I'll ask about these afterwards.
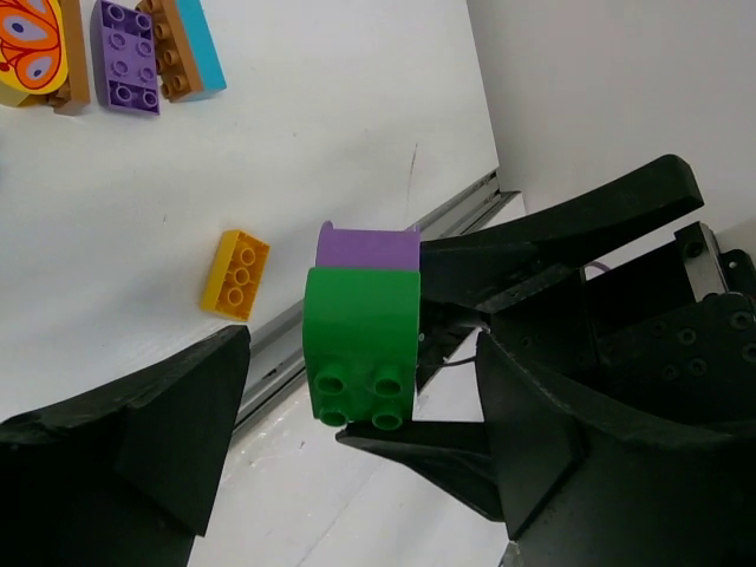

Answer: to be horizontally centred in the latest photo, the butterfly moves right.
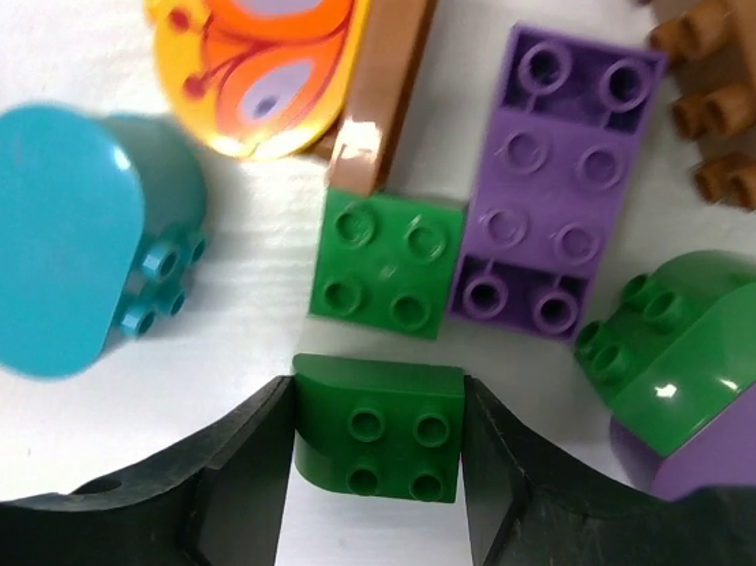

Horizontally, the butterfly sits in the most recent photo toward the left.
